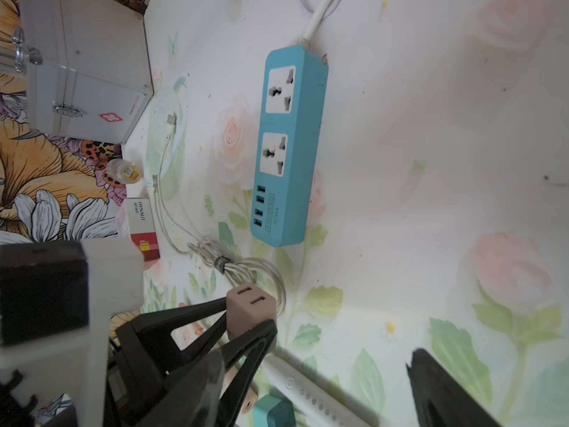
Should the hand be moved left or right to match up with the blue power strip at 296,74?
left
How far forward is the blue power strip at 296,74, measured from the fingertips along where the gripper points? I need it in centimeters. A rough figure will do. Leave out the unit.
16
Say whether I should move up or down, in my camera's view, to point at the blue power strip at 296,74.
up
